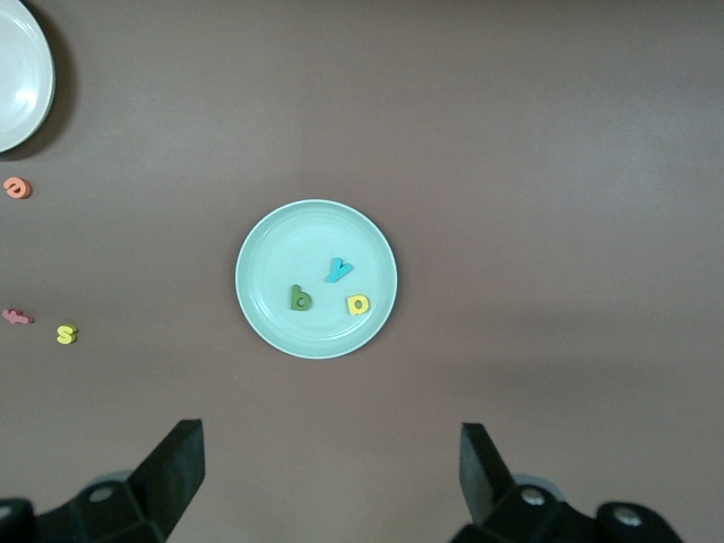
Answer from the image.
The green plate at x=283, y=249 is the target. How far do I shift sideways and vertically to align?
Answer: Left: 9 cm, then up: 4 cm.
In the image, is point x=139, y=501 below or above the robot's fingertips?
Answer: Below.
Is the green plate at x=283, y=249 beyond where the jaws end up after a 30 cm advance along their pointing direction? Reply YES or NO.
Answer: YES.
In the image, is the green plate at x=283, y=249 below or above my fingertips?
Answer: Above.
